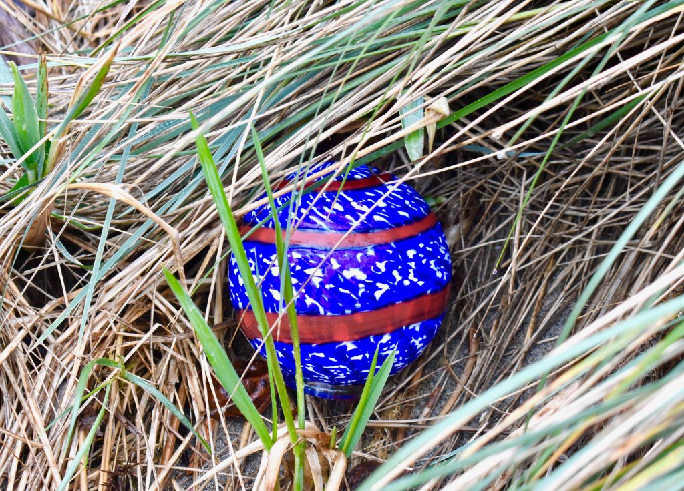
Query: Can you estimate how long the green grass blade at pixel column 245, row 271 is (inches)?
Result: approximately 5.0 inches
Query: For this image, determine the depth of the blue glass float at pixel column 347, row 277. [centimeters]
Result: approximately 42.7 centimeters
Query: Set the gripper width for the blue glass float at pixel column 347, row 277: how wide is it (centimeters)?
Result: approximately 9.4 centimeters
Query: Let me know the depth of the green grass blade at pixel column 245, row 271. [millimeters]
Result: approximately 365 millimeters
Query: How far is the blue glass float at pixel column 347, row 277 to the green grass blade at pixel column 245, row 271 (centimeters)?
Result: approximately 7.3 centimeters
